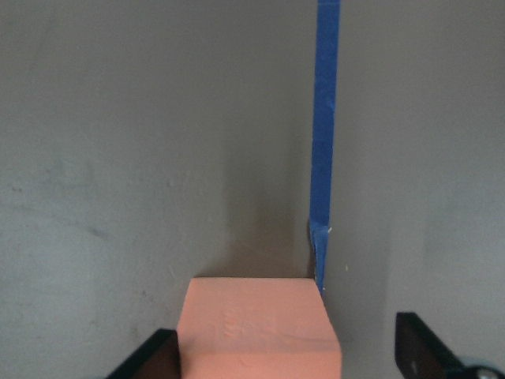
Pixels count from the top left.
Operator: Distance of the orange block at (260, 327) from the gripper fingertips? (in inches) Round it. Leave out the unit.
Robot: 1
